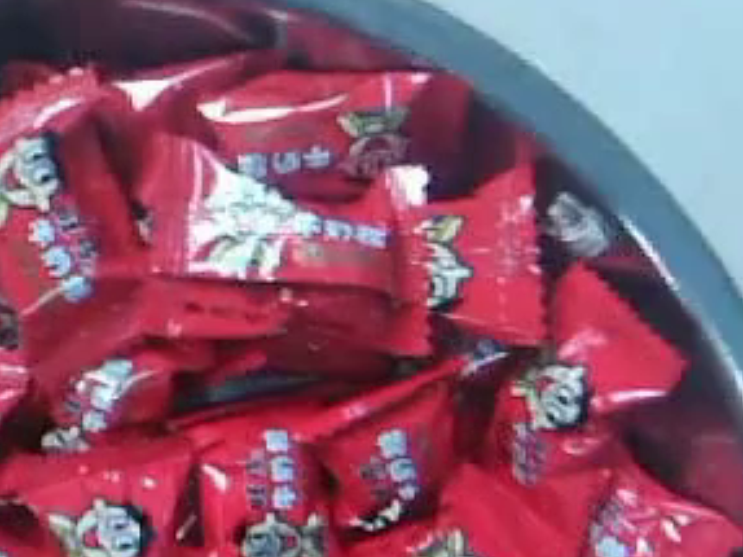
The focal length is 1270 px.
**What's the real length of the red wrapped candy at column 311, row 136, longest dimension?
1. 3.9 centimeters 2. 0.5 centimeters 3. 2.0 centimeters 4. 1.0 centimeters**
1

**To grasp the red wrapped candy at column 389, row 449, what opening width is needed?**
2.1 centimeters

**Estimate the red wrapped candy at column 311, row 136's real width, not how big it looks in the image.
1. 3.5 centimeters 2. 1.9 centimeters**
2

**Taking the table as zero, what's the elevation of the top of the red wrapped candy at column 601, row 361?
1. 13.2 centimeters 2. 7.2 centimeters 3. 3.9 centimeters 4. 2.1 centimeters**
3

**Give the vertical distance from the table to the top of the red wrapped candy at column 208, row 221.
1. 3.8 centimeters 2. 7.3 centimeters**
1

